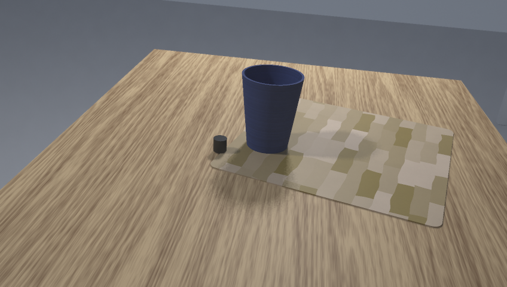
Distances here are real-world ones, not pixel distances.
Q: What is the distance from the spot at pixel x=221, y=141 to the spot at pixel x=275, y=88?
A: 105 mm.
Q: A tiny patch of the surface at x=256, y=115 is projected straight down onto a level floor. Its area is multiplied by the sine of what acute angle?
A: 7 deg.
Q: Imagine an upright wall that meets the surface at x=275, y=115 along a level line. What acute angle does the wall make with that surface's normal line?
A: 83 deg.
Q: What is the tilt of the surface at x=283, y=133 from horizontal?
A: 83 deg.
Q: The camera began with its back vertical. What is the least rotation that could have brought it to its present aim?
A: 27 deg.
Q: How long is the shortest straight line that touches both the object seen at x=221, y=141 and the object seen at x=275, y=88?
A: 30 mm.
